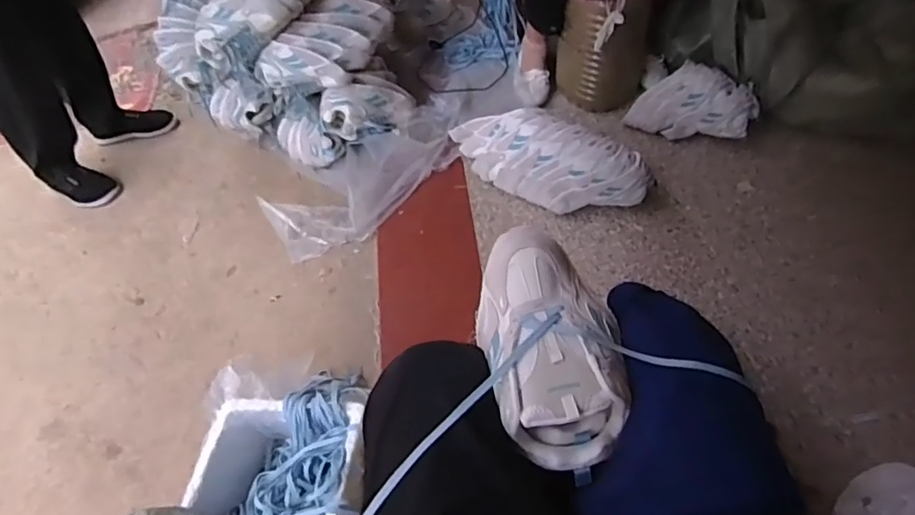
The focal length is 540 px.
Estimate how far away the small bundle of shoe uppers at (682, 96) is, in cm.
128.9
